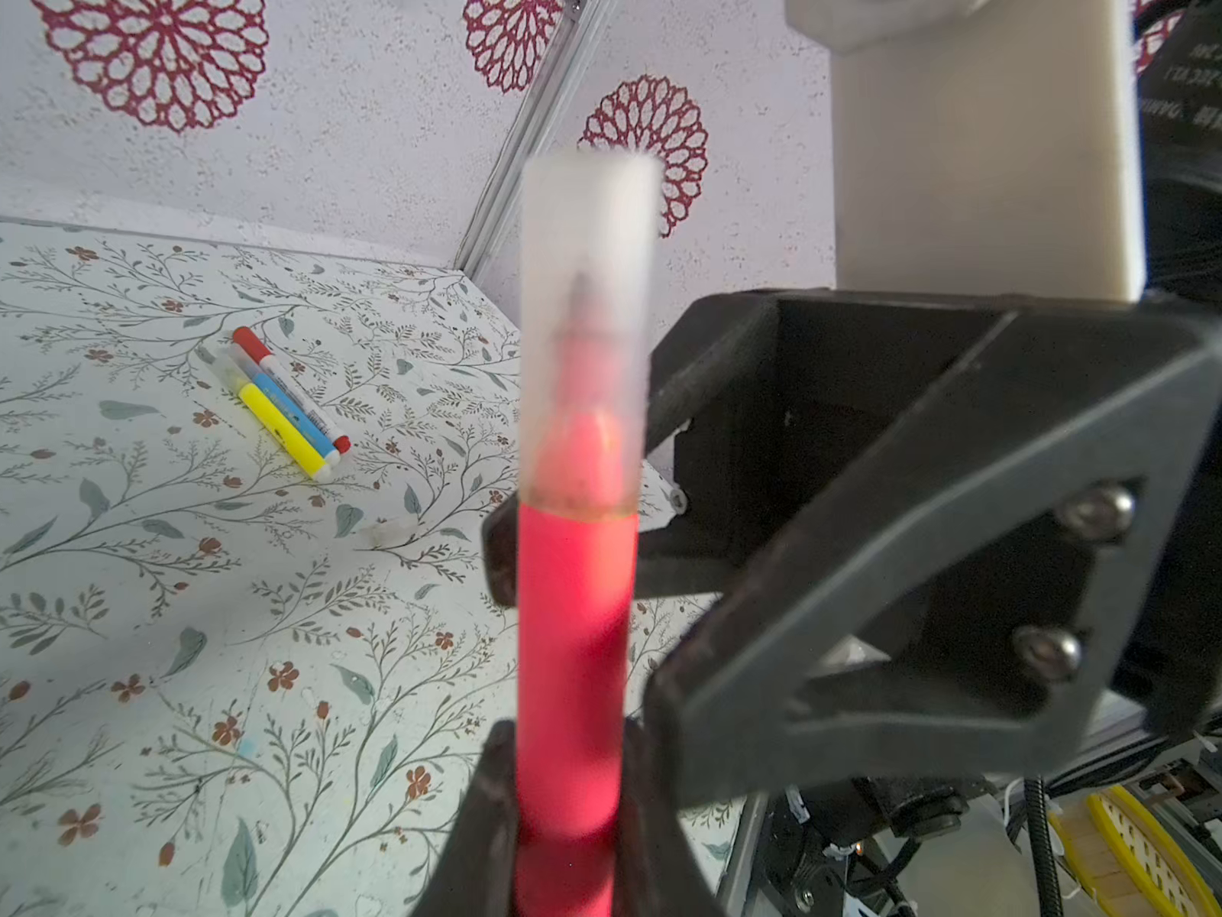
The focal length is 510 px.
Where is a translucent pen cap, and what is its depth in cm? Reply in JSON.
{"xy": [589, 196], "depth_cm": 5.2}
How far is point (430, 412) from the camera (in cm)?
54.2
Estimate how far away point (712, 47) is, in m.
0.65
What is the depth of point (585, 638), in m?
0.06
